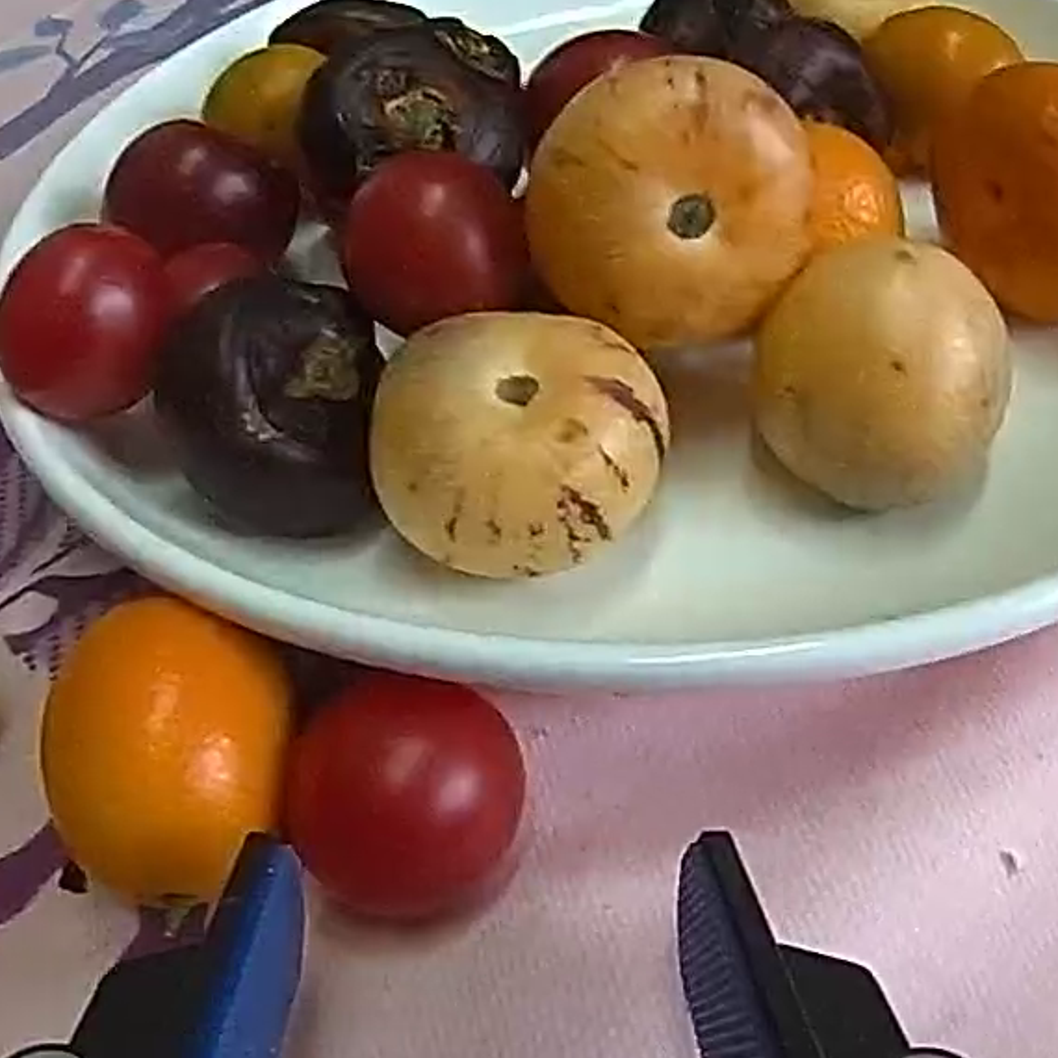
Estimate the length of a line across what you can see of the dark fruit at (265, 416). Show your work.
True size: about 4.0 cm
Edge pixels: (261, 533), (272, 275)
Apparent size = sqrt((272 - 261)^2 + (533 - 275)^2) = 258 px
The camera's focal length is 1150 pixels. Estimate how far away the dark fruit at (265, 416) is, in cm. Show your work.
Distance from the camera = focal length * true size / apparent size = 1150 * 4.0 / 258 = 17.8 cm
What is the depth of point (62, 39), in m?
0.387
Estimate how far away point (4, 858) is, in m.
0.158
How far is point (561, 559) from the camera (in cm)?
15.5
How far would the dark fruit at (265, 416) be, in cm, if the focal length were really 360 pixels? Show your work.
Distance from the camera = focal length * true size / apparent size = 360 * 4.0 / 258 = 5.6 cm
